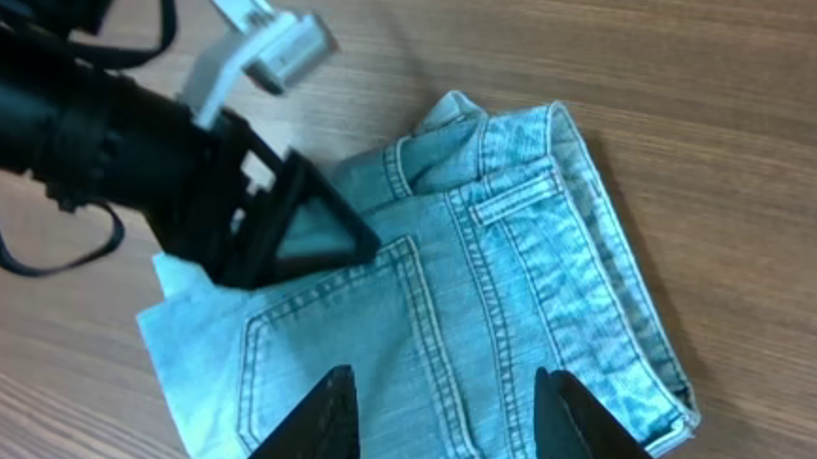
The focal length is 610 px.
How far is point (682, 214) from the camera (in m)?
0.342
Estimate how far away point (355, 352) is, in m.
0.334
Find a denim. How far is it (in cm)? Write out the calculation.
Location: (497, 293)
Endpoints: (185, 447), (625, 241)
Apparent span = √((625 - 185)² + (447 - 241)²) = 486 px
Physical span ≈ 27.5 cm
Distance from the camera = focal length · physical span / apparent span = 610 · 27.5 / 486 = 34.5 cm
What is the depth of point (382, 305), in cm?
33.6
